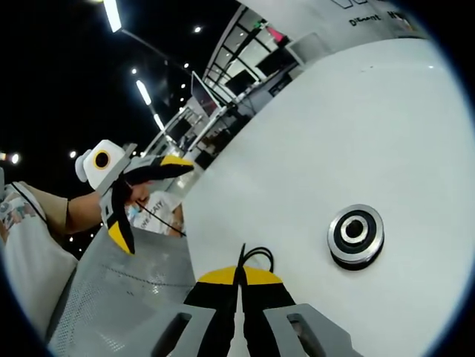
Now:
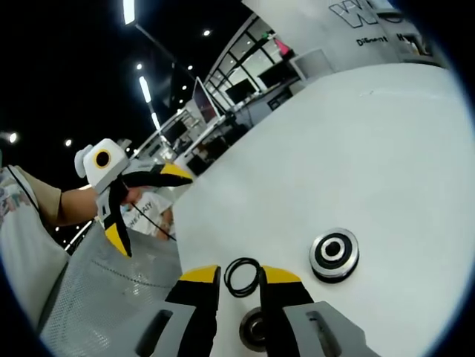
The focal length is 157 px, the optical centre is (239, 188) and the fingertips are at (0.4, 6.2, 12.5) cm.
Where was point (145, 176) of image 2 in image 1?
[147, 171]
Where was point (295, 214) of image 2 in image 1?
[307, 195]
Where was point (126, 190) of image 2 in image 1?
[130, 189]
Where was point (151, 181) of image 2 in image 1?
[153, 175]
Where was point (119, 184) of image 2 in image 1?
[122, 185]
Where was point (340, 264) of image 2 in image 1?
[364, 247]
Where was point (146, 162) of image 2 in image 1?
[147, 158]
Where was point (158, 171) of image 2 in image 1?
[158, 163]
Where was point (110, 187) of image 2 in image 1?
[112, 188]
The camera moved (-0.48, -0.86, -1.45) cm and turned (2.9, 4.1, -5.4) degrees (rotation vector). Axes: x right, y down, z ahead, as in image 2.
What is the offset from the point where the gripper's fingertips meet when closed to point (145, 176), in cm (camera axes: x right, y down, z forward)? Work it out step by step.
Match in image 1: (147, 171)
Lens distortion: significant, but it mostly cancels in the depth
Without the rotation = (147, 171) rotated by (-2.9, -4.1, 5.4) degrees = (134, 169)
Shift in x = 134 - 145 = -11 px
Pixels from centre = 134 - 239 = -105 px
Depth = (focal length * move right - pixels from centre * move ahead) / shift = (157 * (-0.48) - (-105) * (-1.45)) / (-11) = (-75.36 - 152.25) / (-11) = -227.61 / (-11) = 20.7 cm
Right of the camera ~ -14.2 cm
Down from the camera ~ -1.8 cm
Offset = (right, down, depth) - fingertips = (-14.2, -1.8, 20.7) - (0.4, 6.2, 12.5) = (-14.6, -8.0, 8.2) cm
Between the fingers? no
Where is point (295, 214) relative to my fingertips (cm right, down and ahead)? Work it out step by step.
Match in image 1: (307, 195)
Lens distortion: small
Without the rotation = (307, 195) rotated by (-2.9, -4.1, 5.4) degrees = (293, 208)
Shift in y = 208 - 214 = -6 px, too small to triangulate
Depth by eye ~ 18.0 cm
Right of the camera ~ 6.7 cm
Down from the camera ~ 3.1 cm
Offset = (right, down, depth) - fingertips = (6.7, 3.1, 18.0) - (0.4, 6.2, 12.5) = (6.3, -3.1, 5.5) cm
Between the fingers? no
